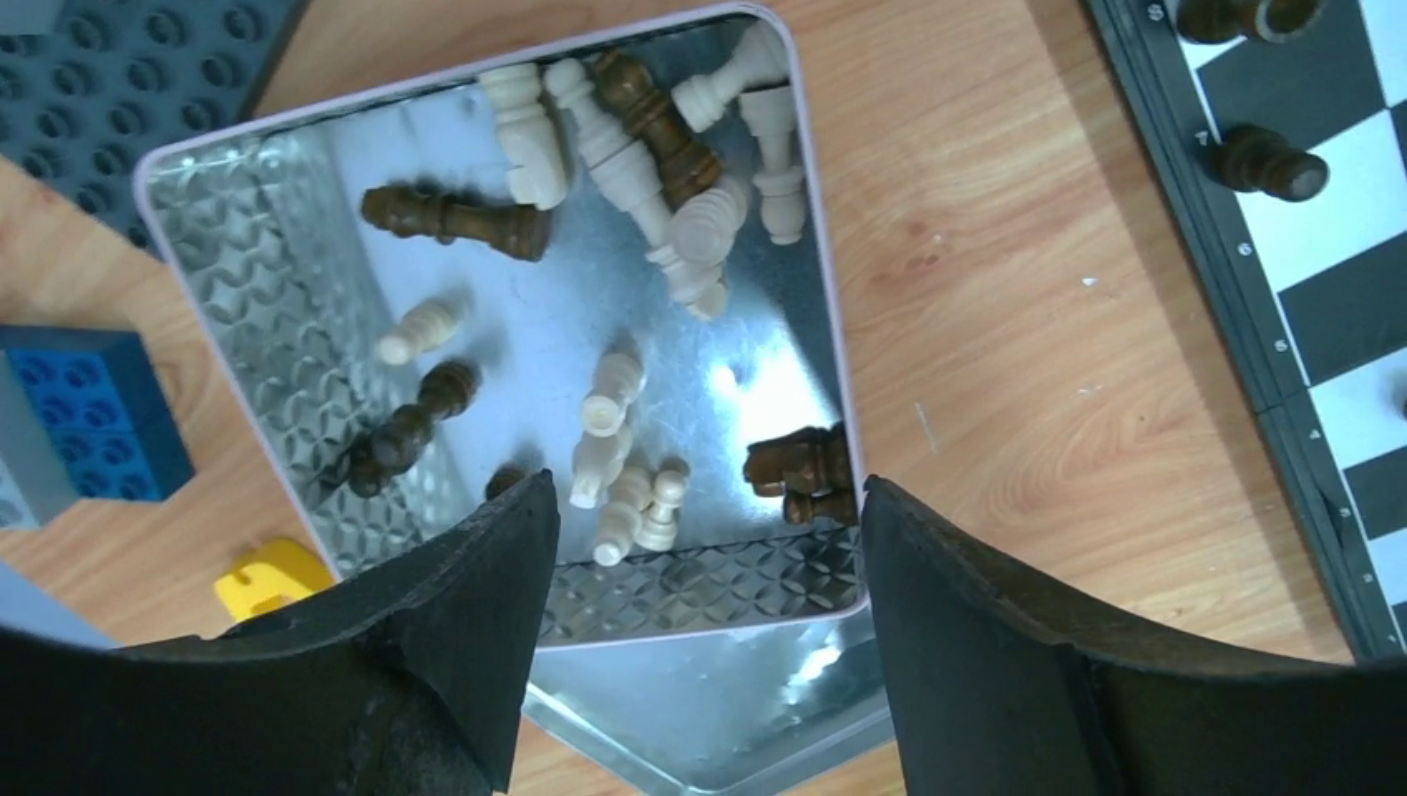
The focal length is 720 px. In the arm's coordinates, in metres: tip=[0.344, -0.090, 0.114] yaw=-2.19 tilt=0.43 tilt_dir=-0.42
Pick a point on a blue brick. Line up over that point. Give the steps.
Blue brick: at (85, 372)
Going straight down, the gripper lands at: (736, 326)
Gap right in the image ≈ -0.221 m
Gap up in the image ≈ -0.020 m
Image right, in the arm's axes = (cos(yaw), sin(yaw)) = (cos(-2.19), sin(-2.19)) = (-0.580, -0.814)
Image up, in the arm's axes = (-sin(yaw), cos(yaw)) = (0.814, -0.580)
Move = gap right · image right + gap up · image up = -0.221 · (-0.580, -0.814) + (-0.020) · (0.814, -0.580) = (0.112, 0.191) m
Goal = tip + move = (0.344, -0.090) + (0.112, 0.191) = (0.456, 0.101) m
Length of the move = √(0.112² + 0.191²) = 0.221 m
Lined up before the move (within 0.02 m)? 0.221 ≥ 0.02, so no
